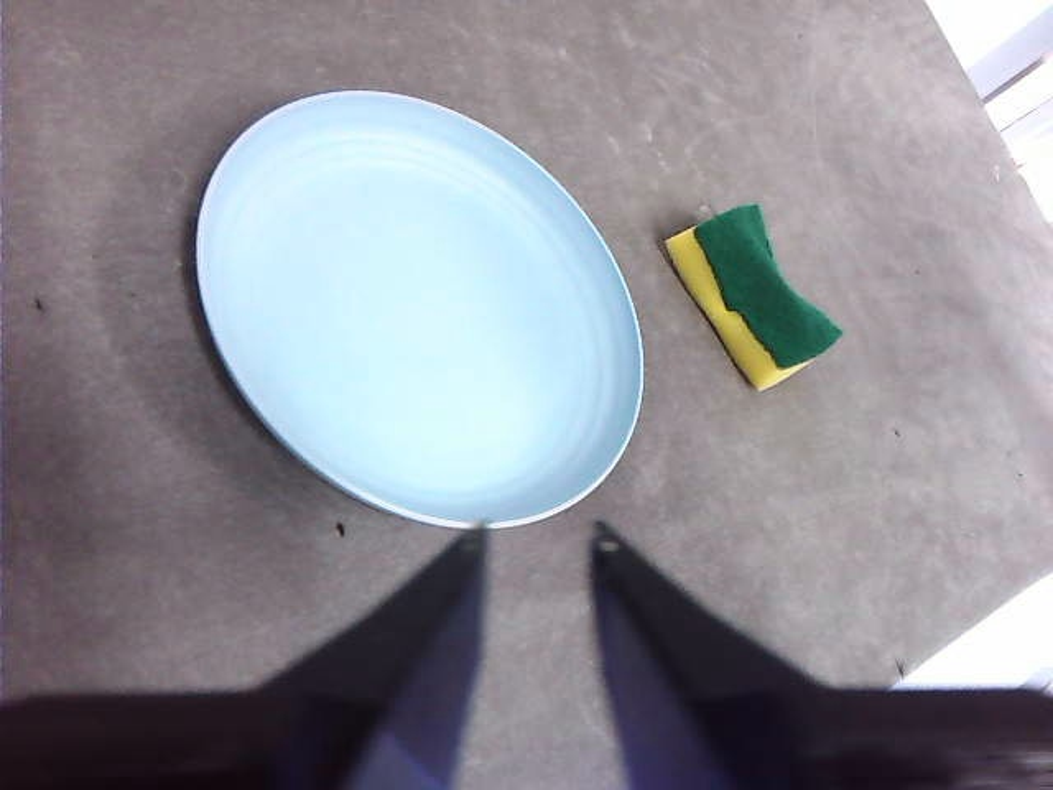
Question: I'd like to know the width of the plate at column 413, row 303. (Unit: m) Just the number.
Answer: 0.201

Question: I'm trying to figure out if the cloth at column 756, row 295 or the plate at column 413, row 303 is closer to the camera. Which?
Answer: plate

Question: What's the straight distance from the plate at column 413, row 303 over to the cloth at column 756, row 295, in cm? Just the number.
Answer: 21.1

